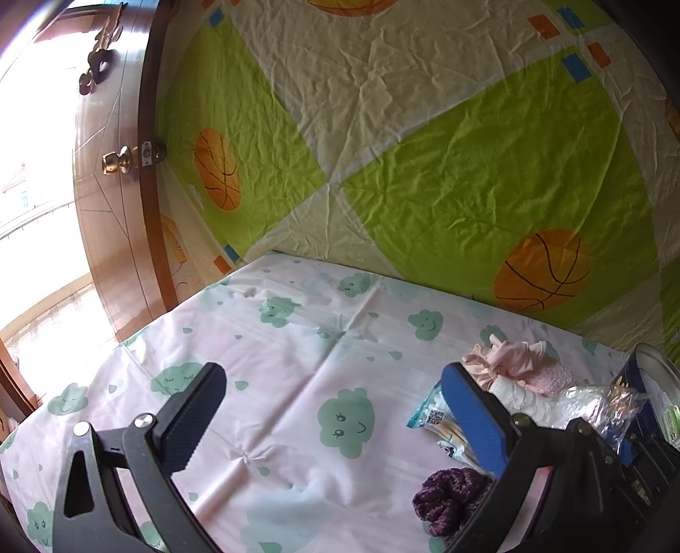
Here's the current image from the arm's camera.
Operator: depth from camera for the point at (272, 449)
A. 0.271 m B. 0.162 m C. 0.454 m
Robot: B
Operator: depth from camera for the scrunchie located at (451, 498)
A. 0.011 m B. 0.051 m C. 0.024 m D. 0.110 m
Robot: D
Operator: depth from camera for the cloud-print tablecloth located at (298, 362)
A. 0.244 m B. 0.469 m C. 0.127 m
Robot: A
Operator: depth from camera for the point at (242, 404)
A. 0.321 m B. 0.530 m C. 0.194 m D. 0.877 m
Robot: C
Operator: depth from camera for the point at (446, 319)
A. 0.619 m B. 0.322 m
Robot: B
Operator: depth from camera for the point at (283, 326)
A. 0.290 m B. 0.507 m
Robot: A
